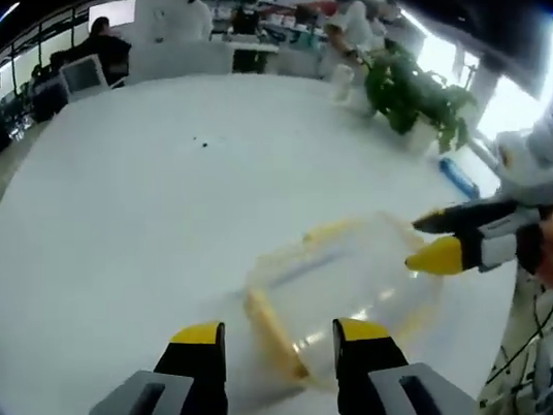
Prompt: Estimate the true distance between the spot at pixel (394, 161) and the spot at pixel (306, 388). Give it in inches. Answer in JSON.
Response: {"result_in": 20.1}

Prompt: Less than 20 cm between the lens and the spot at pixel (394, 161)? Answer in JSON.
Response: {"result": false}

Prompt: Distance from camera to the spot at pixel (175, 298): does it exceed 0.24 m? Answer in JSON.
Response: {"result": false}

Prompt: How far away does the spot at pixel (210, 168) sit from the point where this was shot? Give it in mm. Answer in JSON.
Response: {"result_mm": 316}

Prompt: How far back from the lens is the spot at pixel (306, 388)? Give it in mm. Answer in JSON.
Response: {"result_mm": 140}

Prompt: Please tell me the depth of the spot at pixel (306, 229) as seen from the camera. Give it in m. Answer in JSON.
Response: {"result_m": 0.269}

